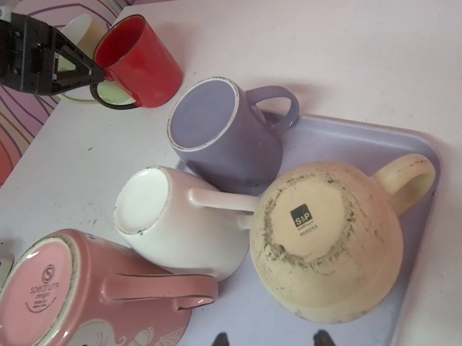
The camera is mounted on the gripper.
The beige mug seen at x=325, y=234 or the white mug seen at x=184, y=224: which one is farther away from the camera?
That's the white mug.

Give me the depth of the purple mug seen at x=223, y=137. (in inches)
The camera is 8.7 inches from the purple mug seen at x=223, y=137.

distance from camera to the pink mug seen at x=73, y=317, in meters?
It's roughly 0.171 meters from the lens.

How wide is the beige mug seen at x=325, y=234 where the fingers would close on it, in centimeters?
Probably around 9.0 centimeters.

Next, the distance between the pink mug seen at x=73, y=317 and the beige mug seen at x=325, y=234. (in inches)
Around 6.3 inches.

